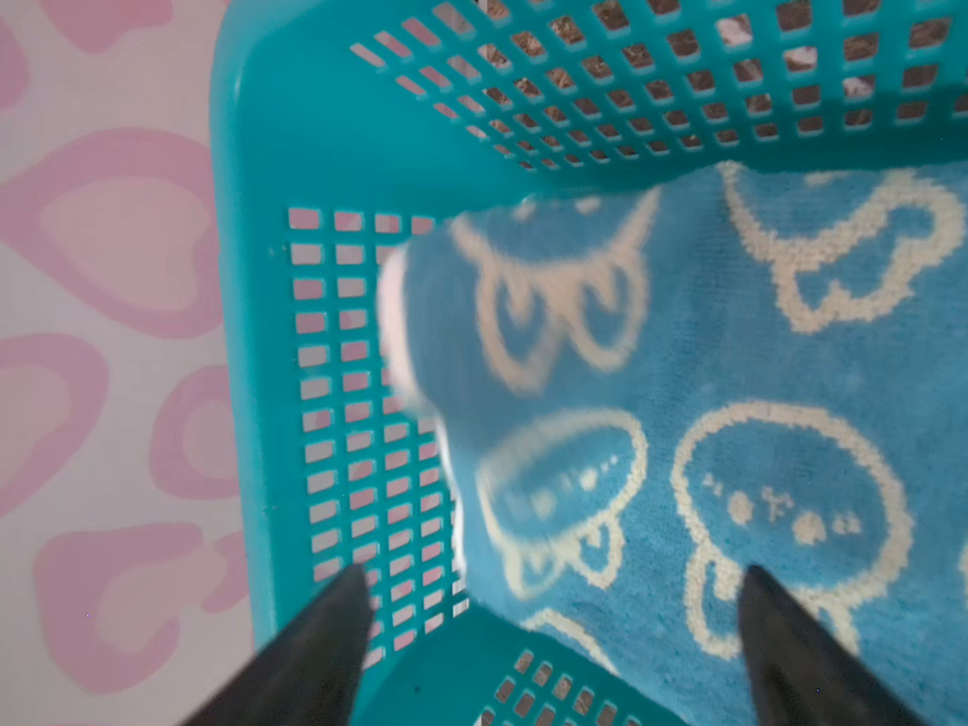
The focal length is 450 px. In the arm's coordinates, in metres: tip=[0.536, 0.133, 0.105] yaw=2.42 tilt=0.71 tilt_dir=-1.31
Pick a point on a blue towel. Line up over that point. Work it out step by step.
Blue towel: at (866, 381)
Spot straight below the gripper: (628, 513)
Offset right in the image: about 0.054 m
Offset up in the image: about 0.042 m
Image right, in the arm's axes = (cos(yaw), sin(yaw)) = (cos(2.42), sin(2.42)) = (-0.751, 0.661)
Image up, in the arm's axes = (-sin(yaw), cos(yaw)) = (-0.661, -0.751)
Move = offset right * image right + offset up * image up = 0.054 * (-0.751, 0.661) + 0.042 * (-0.661, -0.751) = (-0.068, 0.004) m
New position = tip + move = (0.536, 0.133) + (-0.068, 0.004) = (0.468, 0.137) m
Length of the move = sqrt((-0.068)^2 + 0.004^2) = 0.068 m
Lined up to begin with (within 0.02 m)? 0.068 >= 0.02, so no
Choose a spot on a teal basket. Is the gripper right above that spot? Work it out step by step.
Teal basket: at (440, 75)
Spot straight below the gripper: (628, 513)
Offset right in the image: about -0.047 m
Offset up in the image: about 0.114 m
Image right, in the arm's axes = (cos(yaw), sin(yaw)) = (cos(2.42), sin(2.42)) = (-0.751, 0.661)
Image up, in the arm's axes = (-sin(yaw), cos(yaw)) = (-0.661, -0.751)
Move = offset right * image right + offset up * image up = -0.047 * (-0.751, 0.661) + 0.114 * (-0.661, -0.751) = (-0.040, -0.117) m
New position = tip + move = (0.536, 0.133) + (-0.040, -0.117) = (0.496, 0.016) m
Length of the move = sqrt((-0.040)^2 + (-0.117)^2) = 0.124 m
Lined up (within 0.02 m)? 0.124 >= 0.02, so no
